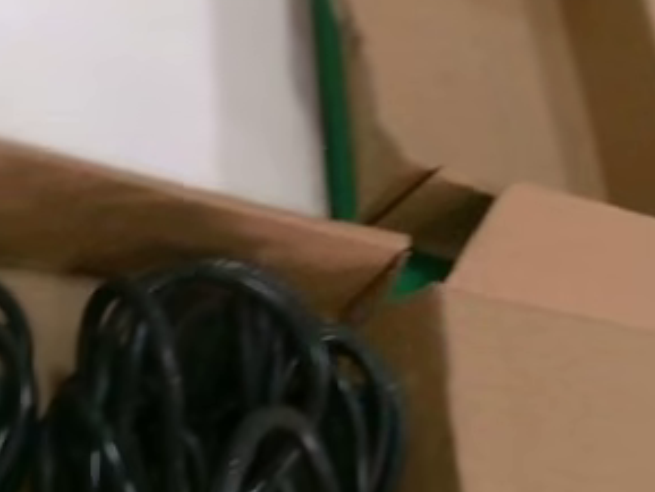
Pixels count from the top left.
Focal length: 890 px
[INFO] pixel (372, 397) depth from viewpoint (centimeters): 30.0
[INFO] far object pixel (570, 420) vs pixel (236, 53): pixel (236, 53)
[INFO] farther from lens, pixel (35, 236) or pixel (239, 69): pixel (239, 69)
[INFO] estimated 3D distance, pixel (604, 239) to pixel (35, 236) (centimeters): 23.3
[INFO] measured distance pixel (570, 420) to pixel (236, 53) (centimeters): 21.8
